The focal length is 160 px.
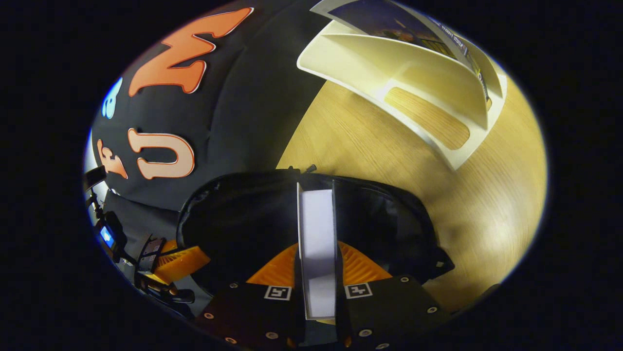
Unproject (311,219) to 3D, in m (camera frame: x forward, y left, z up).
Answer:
(0.133, 0.000, -0.039)

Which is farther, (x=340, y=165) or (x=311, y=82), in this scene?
(x=311, y=82)

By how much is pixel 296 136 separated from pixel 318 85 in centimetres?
23.9

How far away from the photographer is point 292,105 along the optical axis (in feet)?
1.598

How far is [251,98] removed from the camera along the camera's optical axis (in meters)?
0.395

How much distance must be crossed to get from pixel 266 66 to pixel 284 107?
18.5 centimetres

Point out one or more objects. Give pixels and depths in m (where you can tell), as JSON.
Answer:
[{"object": "white-covered book", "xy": [316, 219], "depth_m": 0.133}, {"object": "bookshelf", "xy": [413, 73]}]

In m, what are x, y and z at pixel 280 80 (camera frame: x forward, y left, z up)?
(0.378, 0.098, 0.344)

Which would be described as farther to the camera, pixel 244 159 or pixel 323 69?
pixel 244 159

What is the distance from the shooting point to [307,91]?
1.498 feet

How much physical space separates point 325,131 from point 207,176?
21.08 inches

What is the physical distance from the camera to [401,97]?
0.219 m

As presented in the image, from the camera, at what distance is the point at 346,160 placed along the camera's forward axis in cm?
34.6

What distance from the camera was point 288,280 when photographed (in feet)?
0.265

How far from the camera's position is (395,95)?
0.228 m

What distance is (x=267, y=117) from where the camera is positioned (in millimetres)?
484

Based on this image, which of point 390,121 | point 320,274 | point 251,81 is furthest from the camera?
point 251,81

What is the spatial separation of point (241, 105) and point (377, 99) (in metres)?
0.387
